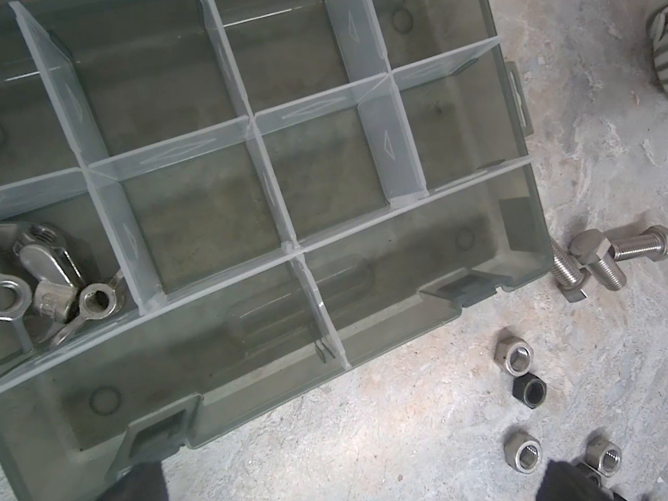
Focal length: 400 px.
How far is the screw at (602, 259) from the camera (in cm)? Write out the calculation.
Actual span ≈ 5.6 cm
Endpoints: (578, 234), (626, 283)
Apparent span = √((626 - 578)² + (283 - 234)²) = 69 px
Distance = focal length × actual span / apparent span = 400 × 5.6 / 69 = 32.5 cm
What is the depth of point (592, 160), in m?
0.318
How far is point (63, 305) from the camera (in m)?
0.197
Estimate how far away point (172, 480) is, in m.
0.234
